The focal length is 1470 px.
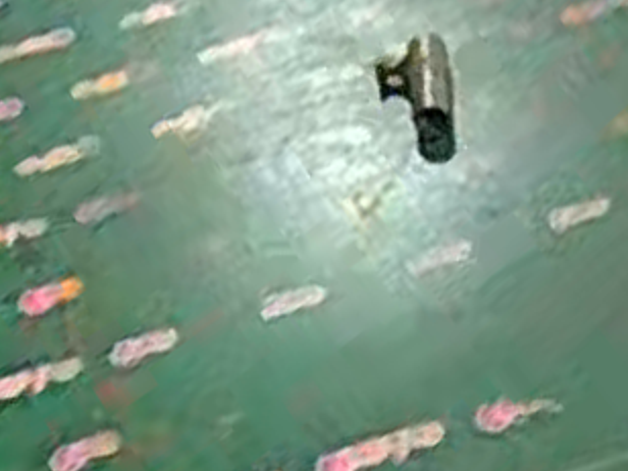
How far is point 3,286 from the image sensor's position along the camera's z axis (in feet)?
2.524

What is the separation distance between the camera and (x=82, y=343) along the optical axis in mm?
743

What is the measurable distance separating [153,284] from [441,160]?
0.167 m

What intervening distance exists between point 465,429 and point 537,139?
191 millimetres

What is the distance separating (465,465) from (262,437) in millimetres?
99

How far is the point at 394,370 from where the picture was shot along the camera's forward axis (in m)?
0.707

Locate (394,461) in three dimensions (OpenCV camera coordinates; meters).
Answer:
(0.037, 0.103, 0.665)

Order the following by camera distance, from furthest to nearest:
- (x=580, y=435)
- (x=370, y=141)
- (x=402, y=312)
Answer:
(x=370, y=141), (x=402, y=312), (x=580, y=435)

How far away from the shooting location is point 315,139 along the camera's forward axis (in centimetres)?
81.2

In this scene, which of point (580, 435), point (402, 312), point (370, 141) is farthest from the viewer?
point (370, 141)

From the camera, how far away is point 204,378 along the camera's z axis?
0.716 m

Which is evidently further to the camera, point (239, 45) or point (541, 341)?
point (239, 45)

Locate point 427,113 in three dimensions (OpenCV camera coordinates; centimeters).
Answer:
(6.1, -6.6, 78.9)

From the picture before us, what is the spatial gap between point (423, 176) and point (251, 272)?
106 mm

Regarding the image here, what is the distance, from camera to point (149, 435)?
69.5cm

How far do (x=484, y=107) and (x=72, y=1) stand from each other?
0.281m

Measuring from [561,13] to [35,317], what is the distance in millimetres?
353

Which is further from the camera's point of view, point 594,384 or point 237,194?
point 237,194

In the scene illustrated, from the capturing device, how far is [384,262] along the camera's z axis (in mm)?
751

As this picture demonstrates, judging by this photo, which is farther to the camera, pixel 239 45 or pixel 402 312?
pixel 239 45

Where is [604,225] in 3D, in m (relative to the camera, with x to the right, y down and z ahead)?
(0.148, -0.005, 0.741)

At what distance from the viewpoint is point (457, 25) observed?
2.840 feet

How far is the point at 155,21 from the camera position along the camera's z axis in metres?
0.905
